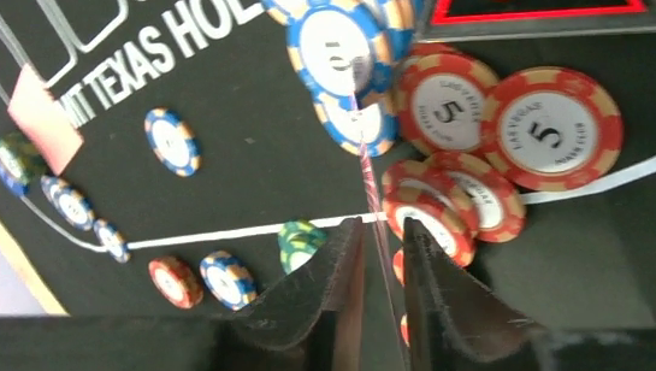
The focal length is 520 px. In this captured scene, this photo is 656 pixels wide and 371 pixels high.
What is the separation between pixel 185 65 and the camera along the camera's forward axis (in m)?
0.25

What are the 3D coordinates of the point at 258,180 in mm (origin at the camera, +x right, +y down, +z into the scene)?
(-33, -3, 263)

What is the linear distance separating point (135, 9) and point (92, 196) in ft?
0.68

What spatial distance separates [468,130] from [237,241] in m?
0.18

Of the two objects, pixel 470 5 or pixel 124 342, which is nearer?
pixel 124 342

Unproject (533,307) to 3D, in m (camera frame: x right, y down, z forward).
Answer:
(0.034, 0.020, 0.083)

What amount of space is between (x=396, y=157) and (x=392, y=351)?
12.2 cm

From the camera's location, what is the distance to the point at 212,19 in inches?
8.70

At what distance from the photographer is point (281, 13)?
191 mm

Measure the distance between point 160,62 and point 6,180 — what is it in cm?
33.3

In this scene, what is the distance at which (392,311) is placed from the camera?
9.73 inches

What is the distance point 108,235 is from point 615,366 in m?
0.44

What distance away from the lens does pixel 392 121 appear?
0.18 metres

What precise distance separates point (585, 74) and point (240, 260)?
234 millimetres

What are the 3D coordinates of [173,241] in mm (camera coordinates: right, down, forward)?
(-102, 37, 366)

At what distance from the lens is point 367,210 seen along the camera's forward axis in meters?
0.22

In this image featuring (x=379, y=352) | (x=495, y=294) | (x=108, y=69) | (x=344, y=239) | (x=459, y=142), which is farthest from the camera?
(x=108, y=69)

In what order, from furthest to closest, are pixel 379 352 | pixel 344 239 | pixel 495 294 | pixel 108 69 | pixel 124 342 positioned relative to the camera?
pixel 108 69
pixel 379 352
pixel 344 239
pixel 495 294
pixel 124 342

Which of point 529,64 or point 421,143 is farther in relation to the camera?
point 421,143

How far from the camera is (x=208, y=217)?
316 mm

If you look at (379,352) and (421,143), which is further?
(379,352)

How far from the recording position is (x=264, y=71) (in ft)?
0.71

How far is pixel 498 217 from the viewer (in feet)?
0.55
